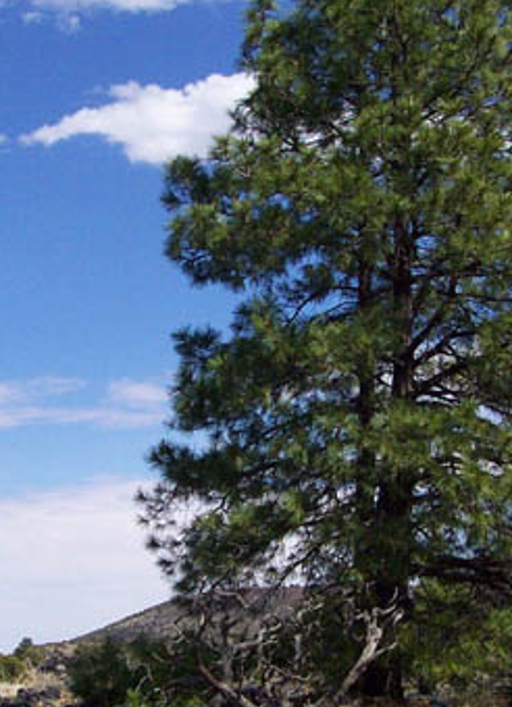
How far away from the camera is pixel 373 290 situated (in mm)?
16415

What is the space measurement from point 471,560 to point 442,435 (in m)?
2.11

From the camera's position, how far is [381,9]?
16.0 meters

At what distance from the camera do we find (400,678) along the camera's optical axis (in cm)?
1623

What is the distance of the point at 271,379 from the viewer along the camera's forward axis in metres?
15.1

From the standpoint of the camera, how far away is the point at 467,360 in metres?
15.5

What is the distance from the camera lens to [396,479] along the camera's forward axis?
15220 millimetres

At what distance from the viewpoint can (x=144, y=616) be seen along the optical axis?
130 ft

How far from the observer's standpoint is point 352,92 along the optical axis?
16736mm

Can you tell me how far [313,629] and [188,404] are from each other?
3262mm

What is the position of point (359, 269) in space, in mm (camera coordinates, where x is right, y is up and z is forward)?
(1306, 1059, 16109)

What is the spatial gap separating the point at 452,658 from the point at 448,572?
1.09 metres

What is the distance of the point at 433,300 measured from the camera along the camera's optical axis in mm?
15783

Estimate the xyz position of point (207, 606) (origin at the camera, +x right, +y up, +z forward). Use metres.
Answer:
(-0.57, -2.94, 14.50)

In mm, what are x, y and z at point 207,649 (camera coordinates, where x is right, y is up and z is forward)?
(-621, -3759, 15787)

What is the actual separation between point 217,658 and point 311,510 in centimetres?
236

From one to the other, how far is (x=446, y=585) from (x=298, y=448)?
3.37 metres

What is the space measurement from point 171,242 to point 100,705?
607 cm
